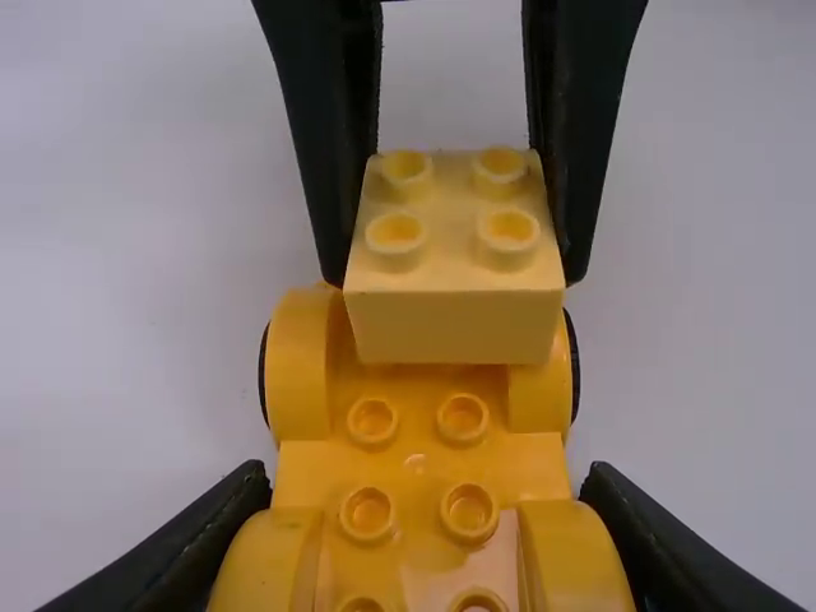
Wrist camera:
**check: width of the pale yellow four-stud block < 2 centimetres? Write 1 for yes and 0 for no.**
0

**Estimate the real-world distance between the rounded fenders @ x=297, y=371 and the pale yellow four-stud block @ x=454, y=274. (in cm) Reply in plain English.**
The distance of the rounded fenders from the pale yellow four-stud block is about 3 centimetres.

